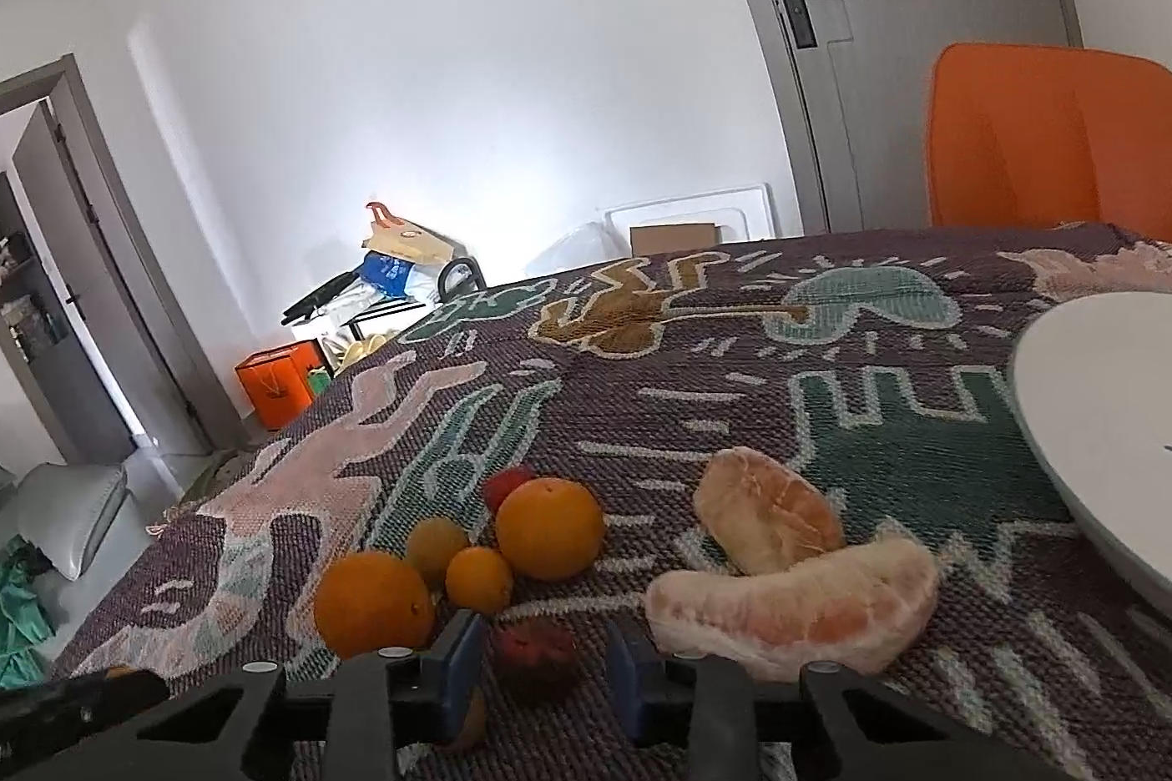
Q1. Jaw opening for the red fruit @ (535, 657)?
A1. 2.4 centimetres

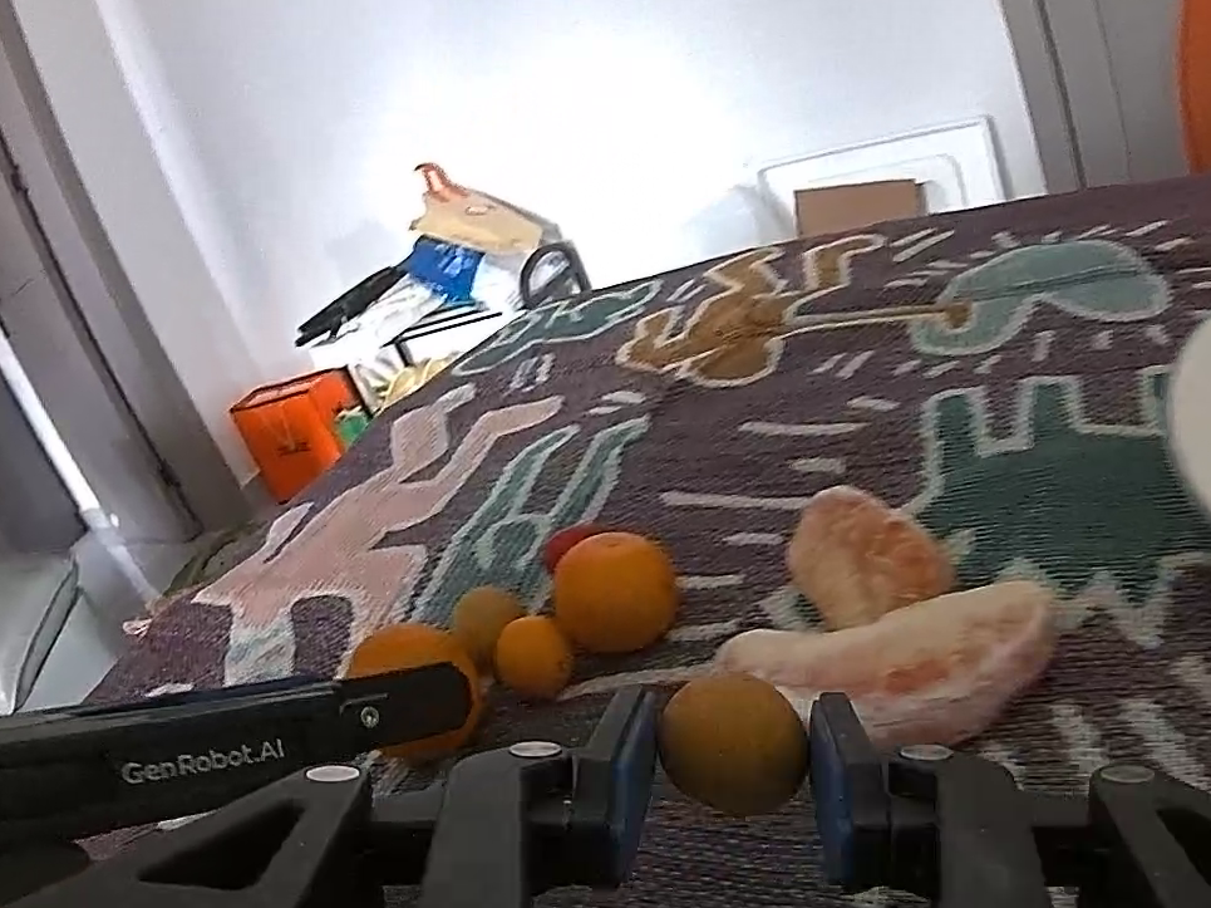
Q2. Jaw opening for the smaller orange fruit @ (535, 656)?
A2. 2.3 centimetres

